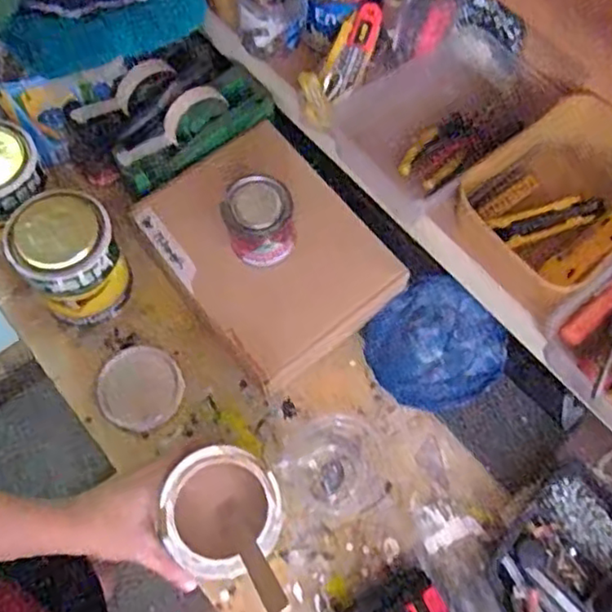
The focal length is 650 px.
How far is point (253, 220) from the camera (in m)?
0.652
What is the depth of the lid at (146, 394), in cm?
72.7
